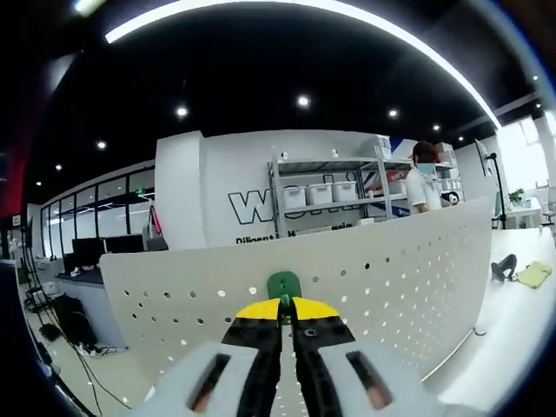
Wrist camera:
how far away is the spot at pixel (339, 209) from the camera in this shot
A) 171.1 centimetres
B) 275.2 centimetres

B) 275.2 centimetres

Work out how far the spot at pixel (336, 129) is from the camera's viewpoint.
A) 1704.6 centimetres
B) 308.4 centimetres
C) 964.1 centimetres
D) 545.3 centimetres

B) 308.4 centimetres

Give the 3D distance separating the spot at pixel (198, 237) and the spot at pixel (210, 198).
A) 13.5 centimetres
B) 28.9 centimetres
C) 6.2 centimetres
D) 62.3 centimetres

D) 62.3 centimetres

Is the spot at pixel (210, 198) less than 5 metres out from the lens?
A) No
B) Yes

B) Yes

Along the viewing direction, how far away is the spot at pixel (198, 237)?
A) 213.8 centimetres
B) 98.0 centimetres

A) 213.8 centimetres

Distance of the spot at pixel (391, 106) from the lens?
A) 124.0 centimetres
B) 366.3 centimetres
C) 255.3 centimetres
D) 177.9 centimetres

C) 255.3 centimetres

